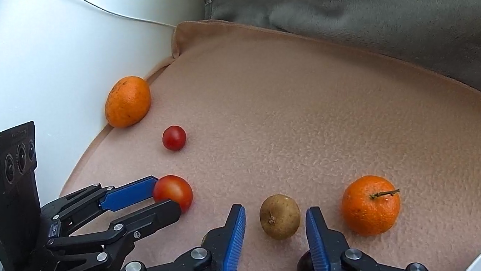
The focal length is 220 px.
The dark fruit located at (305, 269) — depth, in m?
Its depth is about 0.115 m.

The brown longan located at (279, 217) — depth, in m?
Its depth is about 0.126 m.

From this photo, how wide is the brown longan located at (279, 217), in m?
About 0.025 m.

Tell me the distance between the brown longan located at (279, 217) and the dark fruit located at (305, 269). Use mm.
Looks like 35 mm.

